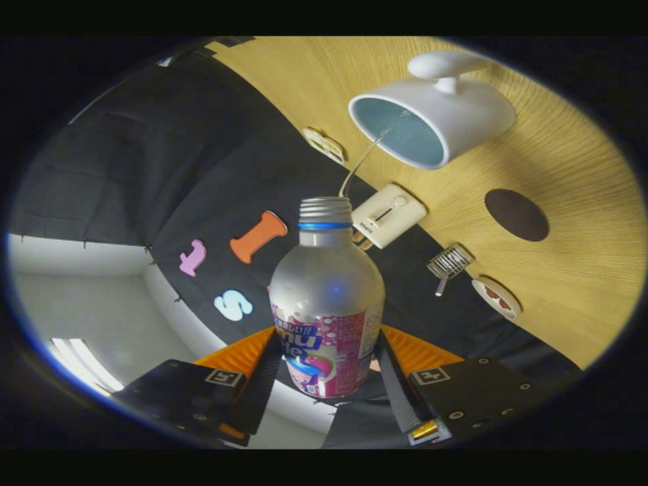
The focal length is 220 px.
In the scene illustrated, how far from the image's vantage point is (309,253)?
0.110m

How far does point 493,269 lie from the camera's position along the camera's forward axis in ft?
1.199

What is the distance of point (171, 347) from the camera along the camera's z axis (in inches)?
51.33

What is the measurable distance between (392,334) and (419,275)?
2.414 feet

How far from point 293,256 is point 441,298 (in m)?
0.862

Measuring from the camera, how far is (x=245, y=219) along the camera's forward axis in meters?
0.858

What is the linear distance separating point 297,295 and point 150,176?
0.897 m

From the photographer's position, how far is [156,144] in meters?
0.509

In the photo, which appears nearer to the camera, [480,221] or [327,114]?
[480,221]

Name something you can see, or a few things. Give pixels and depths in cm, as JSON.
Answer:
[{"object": "bottle", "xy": [326, 298], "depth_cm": 9.8}]

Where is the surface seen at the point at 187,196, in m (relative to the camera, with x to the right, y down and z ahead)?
(-0.637, -0.260, 0.872)

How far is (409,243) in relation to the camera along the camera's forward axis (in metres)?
0.774

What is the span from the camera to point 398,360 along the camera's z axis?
93mm

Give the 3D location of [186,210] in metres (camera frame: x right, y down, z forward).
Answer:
(-0.641, -0.184, 0.883)

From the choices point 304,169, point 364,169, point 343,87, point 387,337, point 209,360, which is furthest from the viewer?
point 304,169

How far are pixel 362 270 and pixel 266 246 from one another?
2.593ft

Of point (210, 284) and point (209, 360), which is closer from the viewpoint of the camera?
point (209, 360)

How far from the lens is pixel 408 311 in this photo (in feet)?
2.637
